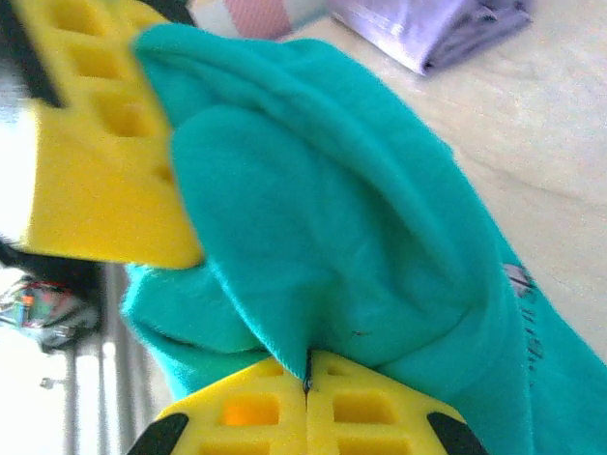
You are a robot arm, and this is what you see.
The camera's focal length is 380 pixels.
> What's the z-distance of point 71,371 from the camera?
[1] 24 centimeters [2] 36 centimeters [3] 16 centimeters [4] 55 centimeters
2
> What's the z-distance of point 337,337 from the camera?
[1] 8 centimeters [2] 5 centimeters [3] 14 centimeters [4] 25 centimeters
1
> What's the z-distance of point 144,162 from the camera?
[1] 7 centimeters [2] 5 centimeters
1
> What's the z-distance of point 341,277 from the camera?
[1] 18 centimeters [2] 8 centimeters [3] 12 centimeters [4] 28 centimeters
2
